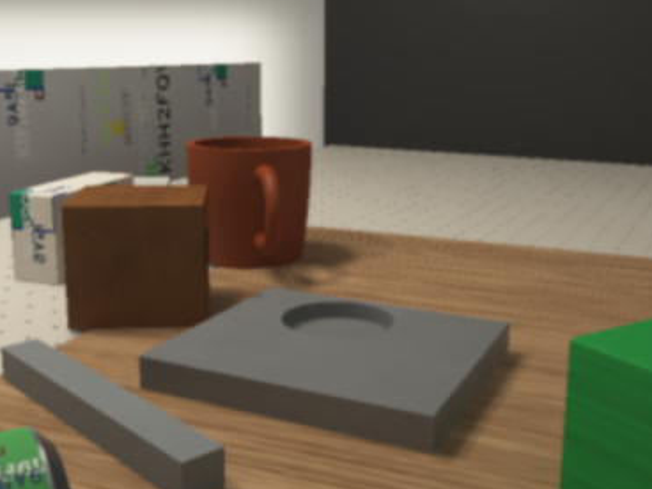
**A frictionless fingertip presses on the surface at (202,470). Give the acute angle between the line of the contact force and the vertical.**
90 degrees.

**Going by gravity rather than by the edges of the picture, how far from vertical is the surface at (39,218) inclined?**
0 degrees.

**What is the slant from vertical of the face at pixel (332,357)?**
90 degrees.

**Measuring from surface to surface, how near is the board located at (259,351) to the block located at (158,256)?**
0.018m.

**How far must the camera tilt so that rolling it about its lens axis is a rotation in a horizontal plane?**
77 degrees.

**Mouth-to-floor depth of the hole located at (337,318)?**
0.008m.

